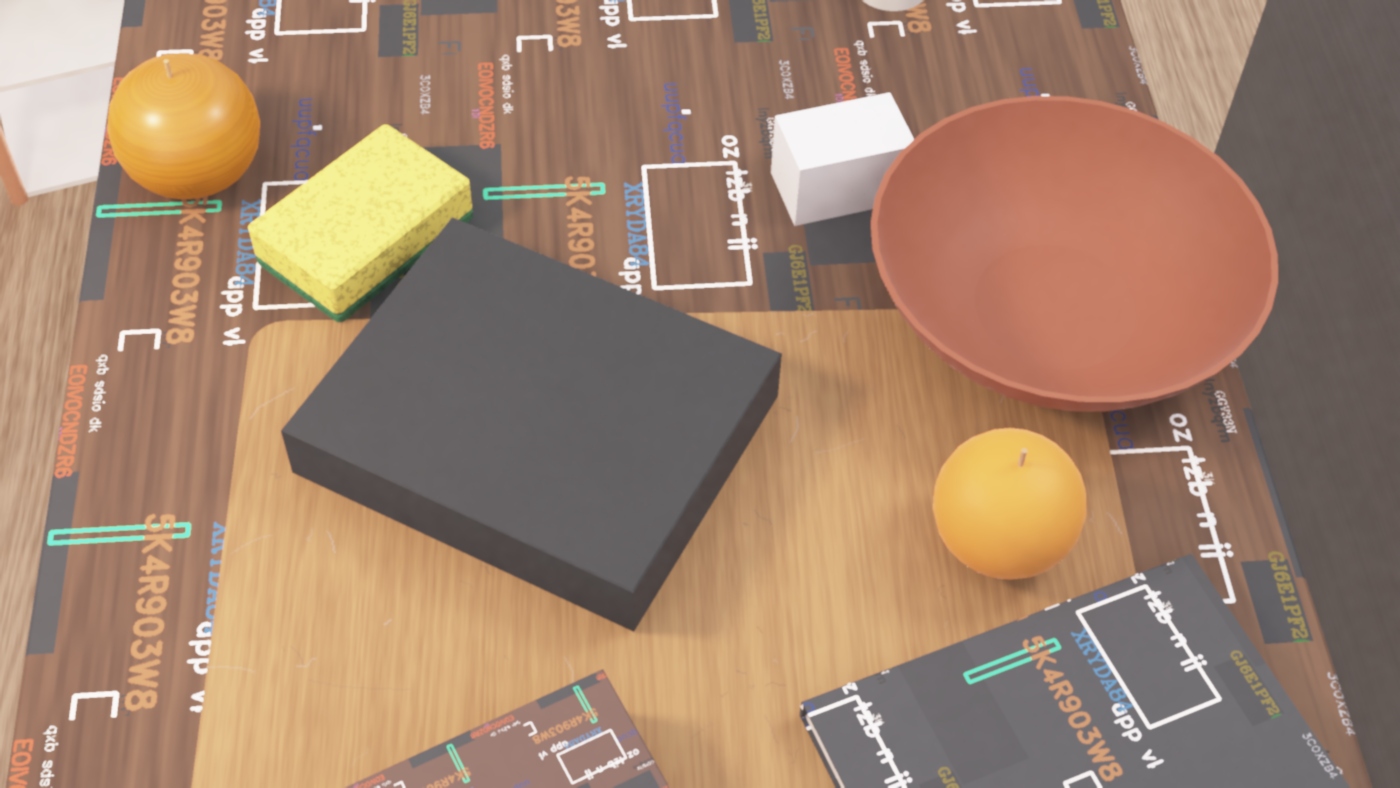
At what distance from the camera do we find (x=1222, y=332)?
864mm

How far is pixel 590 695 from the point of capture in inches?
28.95

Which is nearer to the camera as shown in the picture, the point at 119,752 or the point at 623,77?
the point at 119,752

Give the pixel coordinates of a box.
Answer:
(536, 419)

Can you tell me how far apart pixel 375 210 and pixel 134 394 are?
0.468ft

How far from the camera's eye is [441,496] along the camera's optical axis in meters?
0.793

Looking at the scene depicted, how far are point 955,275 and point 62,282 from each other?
1165mm

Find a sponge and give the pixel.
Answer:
(360, 222)

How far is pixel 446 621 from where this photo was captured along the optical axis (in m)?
0.796

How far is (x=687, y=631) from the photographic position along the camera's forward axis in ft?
2.611

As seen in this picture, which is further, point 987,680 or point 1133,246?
point 1133,246

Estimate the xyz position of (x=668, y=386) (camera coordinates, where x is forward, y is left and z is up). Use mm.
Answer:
(831, 14, 3)

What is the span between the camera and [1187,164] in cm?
90.8

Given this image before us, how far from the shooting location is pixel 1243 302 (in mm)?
866

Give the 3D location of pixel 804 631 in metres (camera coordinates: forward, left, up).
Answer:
(0.797, -0.045, -0.102)

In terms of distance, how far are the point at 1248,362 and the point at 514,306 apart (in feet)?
3.433

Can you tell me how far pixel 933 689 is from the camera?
76.7 centimetres

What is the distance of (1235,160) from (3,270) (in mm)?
1184
